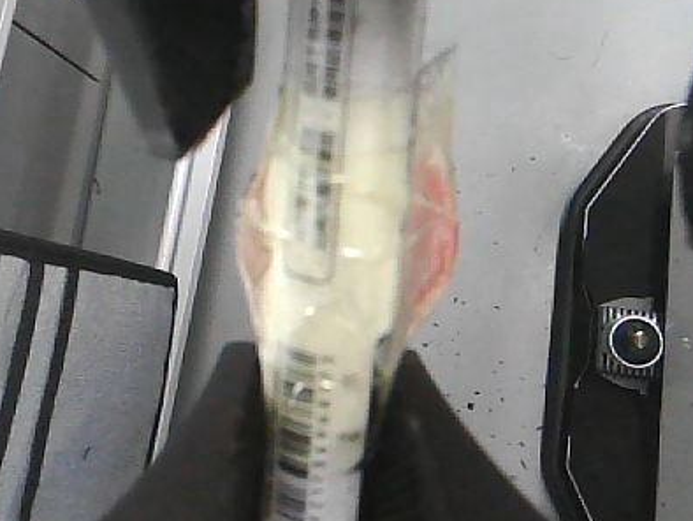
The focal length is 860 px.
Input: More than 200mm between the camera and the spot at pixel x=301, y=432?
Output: no
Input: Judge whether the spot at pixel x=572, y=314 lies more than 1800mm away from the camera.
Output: no
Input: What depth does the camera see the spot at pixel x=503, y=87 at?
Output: roughly 1082mm
